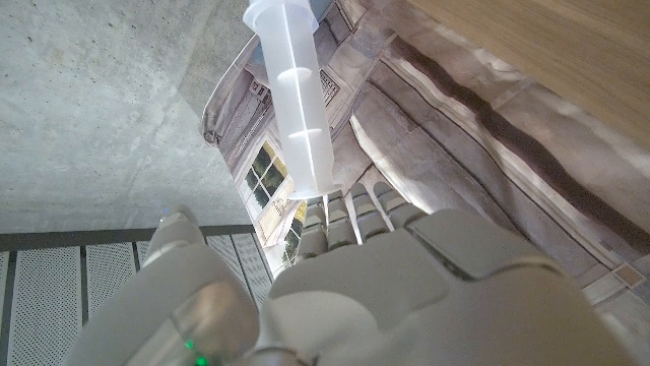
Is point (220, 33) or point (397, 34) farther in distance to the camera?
point (220, 33)

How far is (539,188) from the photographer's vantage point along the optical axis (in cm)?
39.9

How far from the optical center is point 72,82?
2.395 ft

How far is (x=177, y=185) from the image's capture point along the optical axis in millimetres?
1266

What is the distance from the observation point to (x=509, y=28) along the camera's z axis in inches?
14.77

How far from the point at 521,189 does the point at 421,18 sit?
0.425 m

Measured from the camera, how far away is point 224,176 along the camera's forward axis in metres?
1.425

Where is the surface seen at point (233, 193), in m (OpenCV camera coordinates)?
(-0.607, 0.036, 1.594)

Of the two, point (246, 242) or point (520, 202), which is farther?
point (246, 242)

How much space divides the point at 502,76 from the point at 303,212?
1.743 ft

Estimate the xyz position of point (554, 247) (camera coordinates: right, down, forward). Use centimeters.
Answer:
(40.0, 9.3, 38.8)

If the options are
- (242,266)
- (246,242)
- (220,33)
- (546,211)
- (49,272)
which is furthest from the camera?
(246,242)

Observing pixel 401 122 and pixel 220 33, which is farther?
pixel 220 33

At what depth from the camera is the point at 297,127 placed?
0.167 meters

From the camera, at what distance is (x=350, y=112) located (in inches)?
24.12

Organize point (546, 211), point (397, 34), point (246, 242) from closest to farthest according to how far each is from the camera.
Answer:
point (546, 211) → point (397, 34) → point (246, 242)

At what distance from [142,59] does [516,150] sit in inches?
42.87

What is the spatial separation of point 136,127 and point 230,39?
0.507m

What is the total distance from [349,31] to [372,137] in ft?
1.241

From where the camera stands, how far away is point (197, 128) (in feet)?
3.550

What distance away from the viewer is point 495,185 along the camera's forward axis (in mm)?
424

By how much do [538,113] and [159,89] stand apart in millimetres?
1135

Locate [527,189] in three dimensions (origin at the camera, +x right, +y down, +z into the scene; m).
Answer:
(0.373, 0.002, 0.407)
